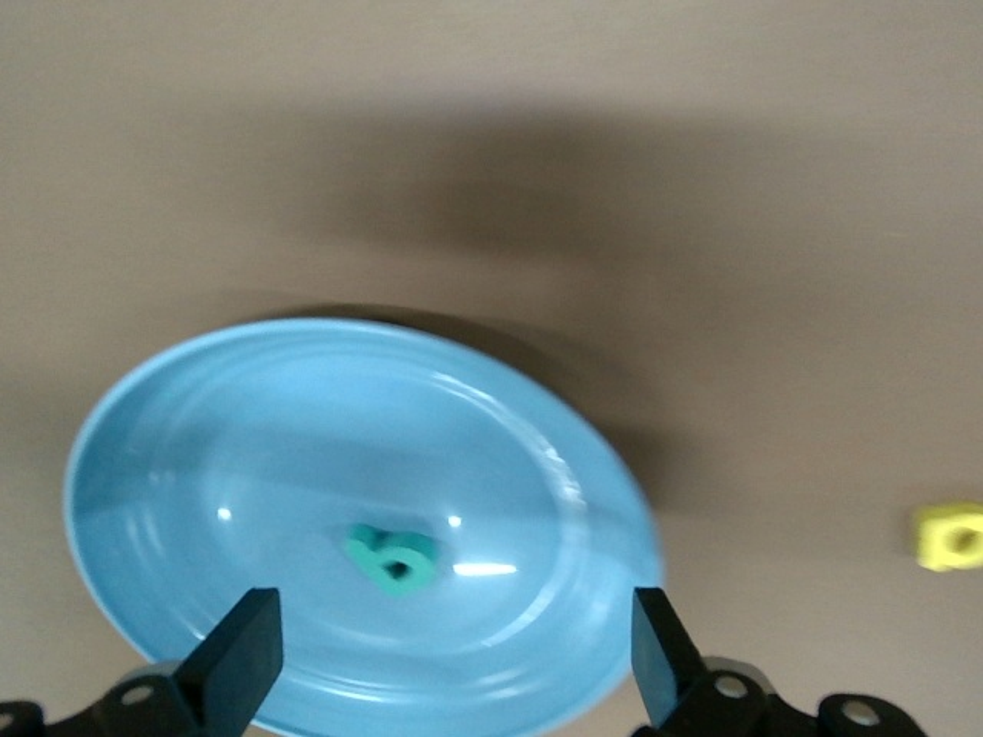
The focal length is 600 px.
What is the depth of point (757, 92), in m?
0.146
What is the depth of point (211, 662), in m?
0.115
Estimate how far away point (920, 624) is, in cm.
23.0
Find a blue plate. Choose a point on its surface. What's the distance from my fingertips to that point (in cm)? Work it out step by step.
Where the fingertips would meet: at (458, 600), depth ≈ 16.4 cm
Blue plate: at (231, 446), depth ≈ 20.1 cm
Forward = object depth − fingertip depth = 20.1 − 16.4 = 3.7 cm
Right of the fingertips ≈ -7.9 cm
Down from the fingertips ≈ -3.8 cm
Distance = √(forward² + right² + down²) = √(3.7² + (-7.9)² + (-3.8)²) = 9.5 cm
